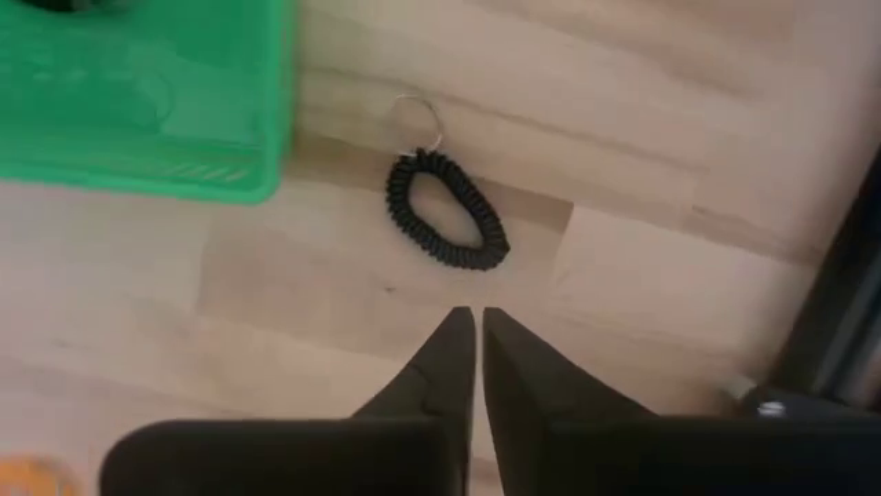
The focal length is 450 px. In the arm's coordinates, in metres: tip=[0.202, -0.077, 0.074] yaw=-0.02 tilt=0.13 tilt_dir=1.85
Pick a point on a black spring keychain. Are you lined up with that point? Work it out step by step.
Black spring keychain: pixel (446, 208)
Spot straight below the gripper: (469, 247)
Gap right in the image ≈ -0.010 m
Gap up in the image ≈ 0.016 m
Image right, in the arm's axes = (cos(yaw), sin(yaw)) = (cos(-0.02), sin(-0.02)) = (1.000, -0.020)
Image up, in the arm's axes = (-sin(yaw), cos(yaw)) = (0.020, 1.000)
Move = gap right · image right + gap up · image up = -0.010 · (1.000, -0.020) + 0.016 · (0.020, 1.000) = (-0.010, 0.016) m
Goal = tip + move = (0.202, -0.077) + (-0.010, 0.016) = (0.192, -0.061) m
Distance to move = √((-0.010)² + 0.016²) = 0.019 m
Lined up (within 0.02 m)? 0.019 < 0.02, so yes
